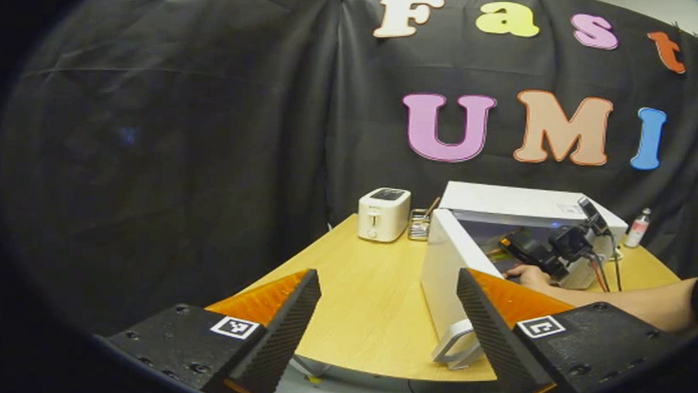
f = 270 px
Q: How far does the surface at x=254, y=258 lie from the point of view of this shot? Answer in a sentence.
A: The surface at x=254, y=258 has a depth from the camera of 34.5 in.
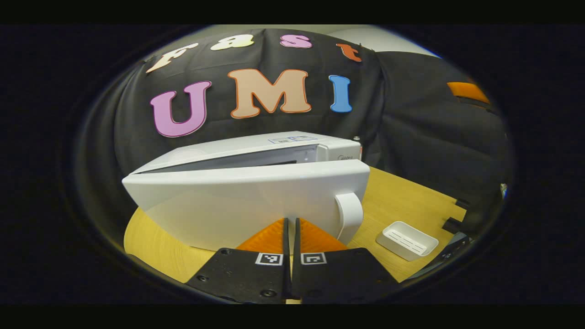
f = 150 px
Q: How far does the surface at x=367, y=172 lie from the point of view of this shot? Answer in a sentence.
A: The surface at x=367, y=172 has a depth from the camera of 5.6 in.
